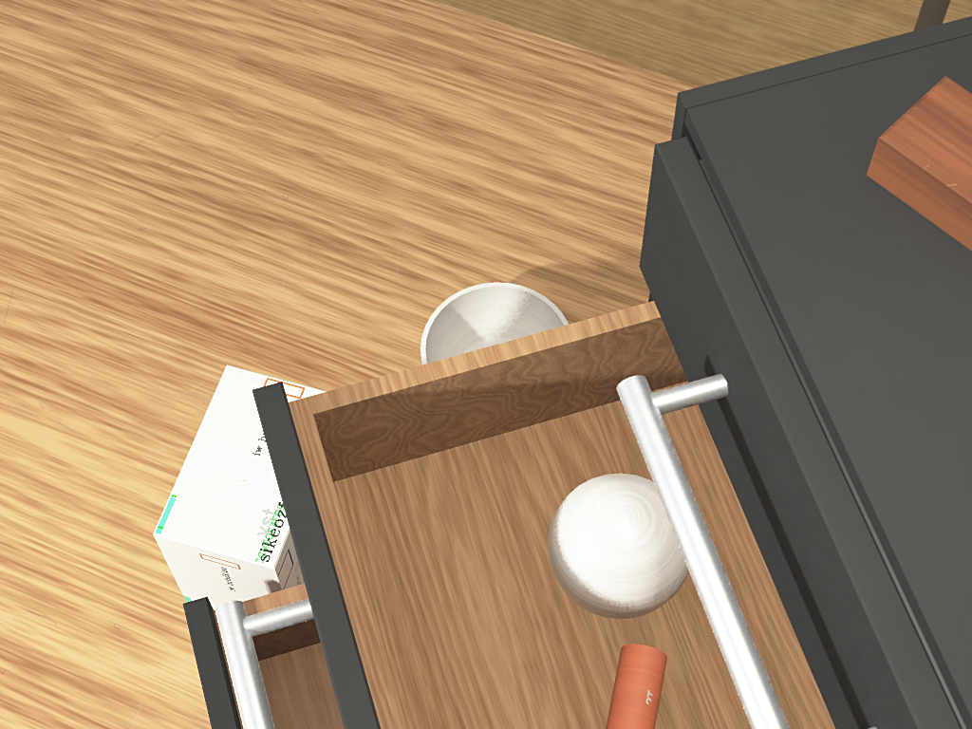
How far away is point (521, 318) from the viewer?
102.4 cm

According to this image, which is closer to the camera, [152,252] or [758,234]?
[758,234]

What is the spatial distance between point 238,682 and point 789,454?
225 millimetres

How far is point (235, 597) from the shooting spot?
0.832 m

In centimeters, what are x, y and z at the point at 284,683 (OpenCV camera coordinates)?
(-10.3, 16.3, 82.1)

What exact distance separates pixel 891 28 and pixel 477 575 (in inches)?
63.70

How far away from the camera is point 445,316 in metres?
1.012

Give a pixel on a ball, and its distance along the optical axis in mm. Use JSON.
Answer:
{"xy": [615, 548], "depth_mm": 602}

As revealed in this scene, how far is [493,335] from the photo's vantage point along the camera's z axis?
1029 millimetres

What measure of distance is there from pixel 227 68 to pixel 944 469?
2.547ft

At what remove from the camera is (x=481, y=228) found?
1075 mm

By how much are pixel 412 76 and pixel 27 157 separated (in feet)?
0.896

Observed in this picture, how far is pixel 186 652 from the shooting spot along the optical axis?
3.067ft

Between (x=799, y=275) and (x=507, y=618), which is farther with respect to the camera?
(x=507, y=618)

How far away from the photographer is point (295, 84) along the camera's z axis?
113.7cm

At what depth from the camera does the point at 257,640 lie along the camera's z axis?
802 millimetres

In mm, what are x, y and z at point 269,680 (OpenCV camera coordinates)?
(-111, 161, 822)

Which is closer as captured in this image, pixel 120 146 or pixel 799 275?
pixel 799 275
